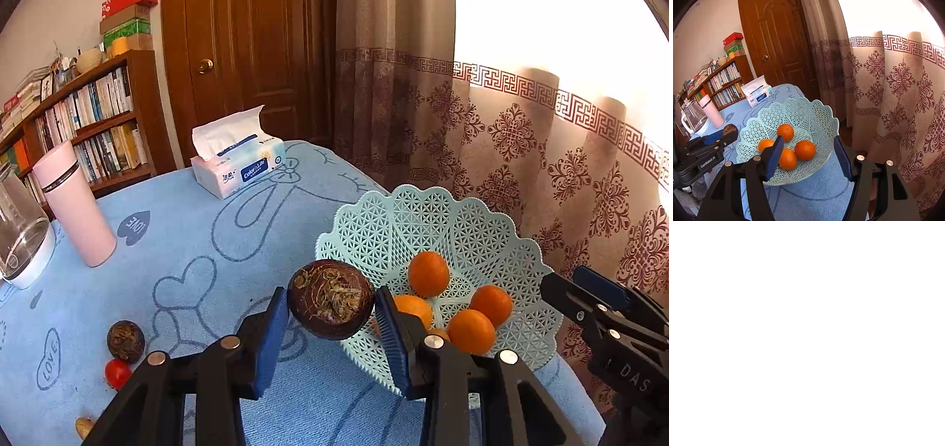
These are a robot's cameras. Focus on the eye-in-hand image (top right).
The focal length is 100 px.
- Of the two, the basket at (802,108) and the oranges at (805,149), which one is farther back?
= basket
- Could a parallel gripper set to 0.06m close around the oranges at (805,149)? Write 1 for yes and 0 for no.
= 1
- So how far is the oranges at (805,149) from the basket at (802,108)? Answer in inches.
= 4.8
